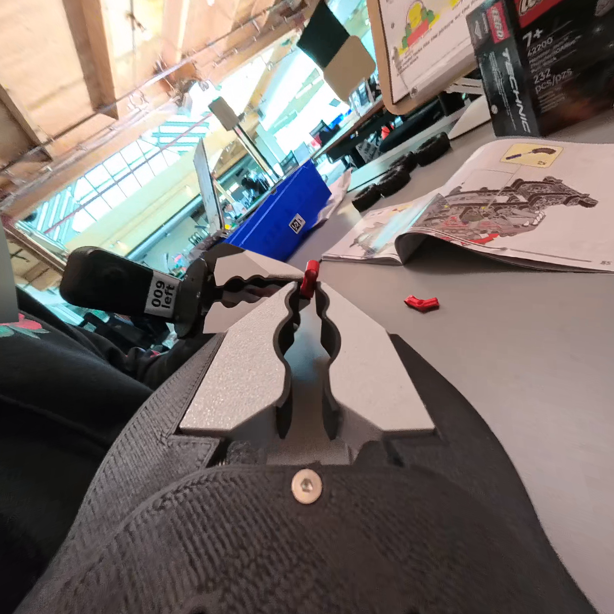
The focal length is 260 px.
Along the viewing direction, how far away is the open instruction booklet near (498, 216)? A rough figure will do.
0.20 metres
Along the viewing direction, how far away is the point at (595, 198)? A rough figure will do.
0.17 metres
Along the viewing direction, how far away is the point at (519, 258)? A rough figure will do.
0.18 metres
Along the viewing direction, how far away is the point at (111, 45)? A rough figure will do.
3.17 metres
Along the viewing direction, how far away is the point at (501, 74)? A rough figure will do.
0.28 metres
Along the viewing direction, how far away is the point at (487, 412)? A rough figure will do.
0.13 metres
